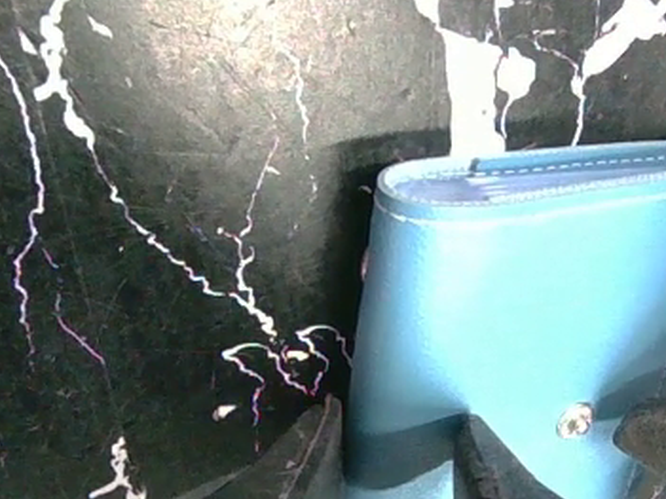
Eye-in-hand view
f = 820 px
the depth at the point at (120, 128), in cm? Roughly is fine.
11 cm or so.
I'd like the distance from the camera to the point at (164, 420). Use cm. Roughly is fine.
Looks like 14 cm.
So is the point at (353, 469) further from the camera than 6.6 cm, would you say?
yes
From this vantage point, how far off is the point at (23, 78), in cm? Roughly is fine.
10 cm or so.
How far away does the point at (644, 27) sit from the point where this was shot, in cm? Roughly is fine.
Depth: 14 cm.
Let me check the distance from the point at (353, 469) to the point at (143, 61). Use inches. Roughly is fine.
Roughly 3 in in a straight line.
